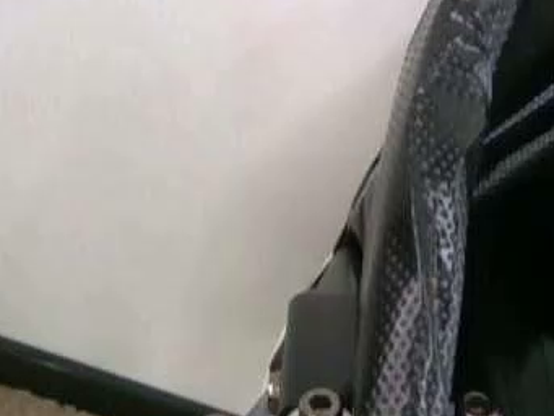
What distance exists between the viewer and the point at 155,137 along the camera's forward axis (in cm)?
42.8

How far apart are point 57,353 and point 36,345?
0.064 ft

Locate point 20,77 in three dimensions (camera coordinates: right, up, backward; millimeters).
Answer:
(-184, 69, -403)

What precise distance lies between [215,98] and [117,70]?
0.07 m

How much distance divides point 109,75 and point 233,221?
131 mm

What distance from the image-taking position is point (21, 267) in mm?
474

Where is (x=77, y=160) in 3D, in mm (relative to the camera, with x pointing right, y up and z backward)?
(-156, 27, -433)

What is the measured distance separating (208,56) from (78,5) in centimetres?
9.0

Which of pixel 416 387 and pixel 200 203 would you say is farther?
pixel 200 203

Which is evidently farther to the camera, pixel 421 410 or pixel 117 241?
pixel 117 241

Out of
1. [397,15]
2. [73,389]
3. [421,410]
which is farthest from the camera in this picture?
[73,389]

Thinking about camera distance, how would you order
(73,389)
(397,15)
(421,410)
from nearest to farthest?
(421,410), (397,15), (73,389)

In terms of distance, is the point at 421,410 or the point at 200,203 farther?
the point at 200,203

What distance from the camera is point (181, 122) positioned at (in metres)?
0.42

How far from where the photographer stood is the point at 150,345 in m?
0.52

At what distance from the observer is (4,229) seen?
457 mm

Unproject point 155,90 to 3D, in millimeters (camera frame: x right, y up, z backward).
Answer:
(-90, 65, -412)

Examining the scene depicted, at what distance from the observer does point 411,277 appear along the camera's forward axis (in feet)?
0.30

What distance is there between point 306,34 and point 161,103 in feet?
0.38

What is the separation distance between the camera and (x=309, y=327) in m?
0.11

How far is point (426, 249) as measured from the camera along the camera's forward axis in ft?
0.30

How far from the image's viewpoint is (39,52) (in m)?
0.40

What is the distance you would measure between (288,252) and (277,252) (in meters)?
0.01
